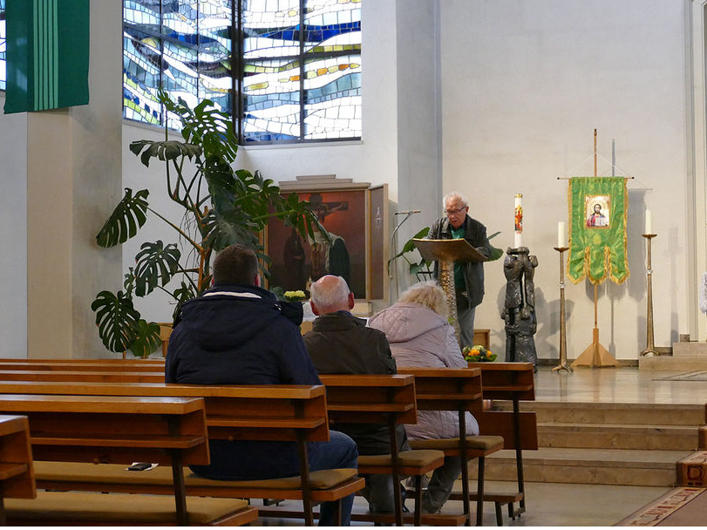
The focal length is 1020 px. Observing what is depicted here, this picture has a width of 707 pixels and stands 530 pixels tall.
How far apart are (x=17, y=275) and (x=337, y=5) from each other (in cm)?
536

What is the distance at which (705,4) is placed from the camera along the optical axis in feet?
39.4

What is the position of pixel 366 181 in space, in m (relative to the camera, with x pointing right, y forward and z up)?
(0.15, 11.98, 0.98)

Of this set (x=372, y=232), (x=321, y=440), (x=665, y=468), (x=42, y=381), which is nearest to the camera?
(x=321, y=440)

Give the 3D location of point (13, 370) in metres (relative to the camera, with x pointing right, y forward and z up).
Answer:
(-1.58, 4.73, -0.49)

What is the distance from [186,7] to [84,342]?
21.2ft

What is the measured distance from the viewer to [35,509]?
2941 millimetres

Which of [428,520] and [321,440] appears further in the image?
[428,520]

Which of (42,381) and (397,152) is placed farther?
(397,152)

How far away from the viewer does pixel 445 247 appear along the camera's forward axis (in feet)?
24.3

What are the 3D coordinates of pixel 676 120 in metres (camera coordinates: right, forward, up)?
(3.76, 11.94, 1.68)

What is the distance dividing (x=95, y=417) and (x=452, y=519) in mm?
2051

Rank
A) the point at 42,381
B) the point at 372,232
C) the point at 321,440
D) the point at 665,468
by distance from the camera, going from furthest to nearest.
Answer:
the point at 372,232 > the point at 665,468 > the point at 42,381 > the point at 321,440

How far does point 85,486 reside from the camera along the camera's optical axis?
3428 millimetres

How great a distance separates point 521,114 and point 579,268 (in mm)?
2067

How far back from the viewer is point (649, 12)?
12.1 meters

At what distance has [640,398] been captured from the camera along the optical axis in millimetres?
7460

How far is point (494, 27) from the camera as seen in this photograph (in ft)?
41.2

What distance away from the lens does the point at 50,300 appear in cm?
680

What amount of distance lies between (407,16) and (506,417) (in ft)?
24.8

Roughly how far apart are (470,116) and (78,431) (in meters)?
10.1

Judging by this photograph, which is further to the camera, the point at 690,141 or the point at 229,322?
the point at 690,141

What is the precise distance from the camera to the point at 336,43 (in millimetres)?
12551
